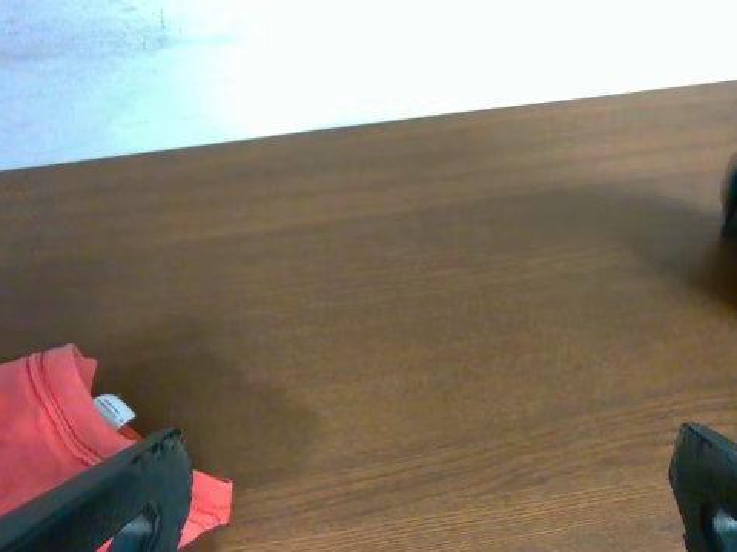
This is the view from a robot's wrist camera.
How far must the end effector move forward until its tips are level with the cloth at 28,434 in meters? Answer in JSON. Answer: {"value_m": 0.15}
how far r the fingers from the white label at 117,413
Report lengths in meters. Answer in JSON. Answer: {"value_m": 0.29}
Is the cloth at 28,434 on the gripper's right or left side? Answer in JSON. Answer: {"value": "left"}
